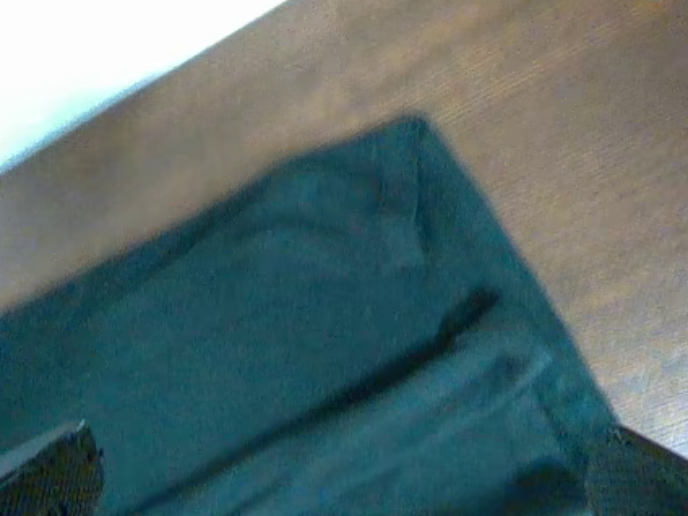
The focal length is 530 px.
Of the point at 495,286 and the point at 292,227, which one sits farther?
the point at 292,227

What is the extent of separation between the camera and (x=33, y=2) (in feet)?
1.01

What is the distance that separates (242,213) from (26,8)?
0.576 ft

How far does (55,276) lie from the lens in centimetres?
40.6

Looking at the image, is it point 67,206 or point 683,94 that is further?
point 67,206

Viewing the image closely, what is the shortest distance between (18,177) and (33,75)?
0.11 meters

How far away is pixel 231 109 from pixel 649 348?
313 millimetres

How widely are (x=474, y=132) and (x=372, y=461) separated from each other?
21.5cm

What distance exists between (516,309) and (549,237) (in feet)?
0.15

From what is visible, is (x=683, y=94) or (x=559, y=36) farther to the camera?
(x=559, y=36)

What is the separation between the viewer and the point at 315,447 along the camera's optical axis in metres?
0.33

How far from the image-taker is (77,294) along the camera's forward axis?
398 mm

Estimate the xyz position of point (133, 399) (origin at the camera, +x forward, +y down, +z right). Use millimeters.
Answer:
(371, 100, -149)

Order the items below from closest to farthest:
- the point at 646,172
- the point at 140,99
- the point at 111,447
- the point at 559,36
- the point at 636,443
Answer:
the point at 636,443, the point at 646,172, the point at 559,36, the point at 111,447, the point at 140,99

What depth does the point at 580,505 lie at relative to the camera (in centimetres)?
28.6

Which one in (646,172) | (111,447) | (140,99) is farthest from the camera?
(140,99)

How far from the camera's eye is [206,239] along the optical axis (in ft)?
1.23

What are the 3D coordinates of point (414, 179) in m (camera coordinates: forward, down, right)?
(0.340, -0.051, 0.046)

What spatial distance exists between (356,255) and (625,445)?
0.864ft

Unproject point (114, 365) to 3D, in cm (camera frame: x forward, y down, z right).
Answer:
(38.0, 7.8, -16.6)

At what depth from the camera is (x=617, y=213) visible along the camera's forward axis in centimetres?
30.5

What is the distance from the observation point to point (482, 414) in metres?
0.31

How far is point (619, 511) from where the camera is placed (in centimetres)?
8.6
